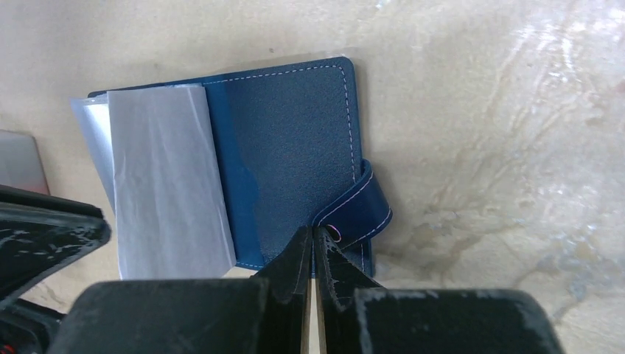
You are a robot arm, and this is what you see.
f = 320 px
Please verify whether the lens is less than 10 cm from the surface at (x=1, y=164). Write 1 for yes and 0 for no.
0
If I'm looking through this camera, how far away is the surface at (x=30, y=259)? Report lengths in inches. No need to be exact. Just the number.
5
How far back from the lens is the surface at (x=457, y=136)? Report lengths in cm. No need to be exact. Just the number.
12
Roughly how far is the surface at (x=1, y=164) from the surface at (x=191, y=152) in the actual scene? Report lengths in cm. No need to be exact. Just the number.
17
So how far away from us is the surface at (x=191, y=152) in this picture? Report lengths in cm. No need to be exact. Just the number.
15
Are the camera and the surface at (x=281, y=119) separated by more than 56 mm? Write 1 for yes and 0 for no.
1
